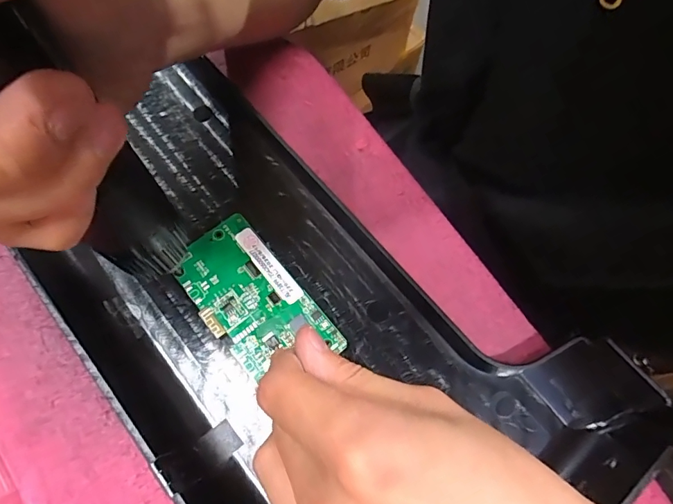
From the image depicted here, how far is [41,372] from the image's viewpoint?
217mm

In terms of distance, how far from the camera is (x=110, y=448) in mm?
207

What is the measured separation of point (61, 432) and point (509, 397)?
22.1cm

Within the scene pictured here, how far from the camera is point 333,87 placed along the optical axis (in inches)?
11.29

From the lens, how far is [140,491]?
201 mm

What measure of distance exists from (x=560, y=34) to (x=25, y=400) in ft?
1.252

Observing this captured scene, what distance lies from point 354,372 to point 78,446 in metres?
0.145

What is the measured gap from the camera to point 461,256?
0.818 feet

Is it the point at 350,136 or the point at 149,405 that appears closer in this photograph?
the point at 149,405

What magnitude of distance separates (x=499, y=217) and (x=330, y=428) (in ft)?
0.938

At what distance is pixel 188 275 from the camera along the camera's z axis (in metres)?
0.229

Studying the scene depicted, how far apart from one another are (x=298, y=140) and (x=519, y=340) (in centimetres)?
17.4

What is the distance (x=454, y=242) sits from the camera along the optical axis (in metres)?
0.252

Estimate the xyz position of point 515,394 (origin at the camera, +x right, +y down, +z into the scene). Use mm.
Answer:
(91, 73, 221)

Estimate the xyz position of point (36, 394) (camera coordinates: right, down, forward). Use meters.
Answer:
(-0.148, 0.070, 0.214)

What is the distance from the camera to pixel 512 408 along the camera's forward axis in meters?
0.219

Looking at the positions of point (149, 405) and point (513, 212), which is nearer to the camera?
point (149, 405)

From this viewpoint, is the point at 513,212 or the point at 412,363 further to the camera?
the point at 513,212

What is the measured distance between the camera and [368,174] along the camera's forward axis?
263mm

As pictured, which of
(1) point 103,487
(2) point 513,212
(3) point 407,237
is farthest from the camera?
(2) point 513,212

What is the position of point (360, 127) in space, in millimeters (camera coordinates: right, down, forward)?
(15, -79, 275)

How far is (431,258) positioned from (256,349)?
109mm

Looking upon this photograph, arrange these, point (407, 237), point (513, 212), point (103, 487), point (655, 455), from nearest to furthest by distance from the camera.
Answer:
point (655, 455) < point (103, 487) < point (407, 237) < point (513, 212)
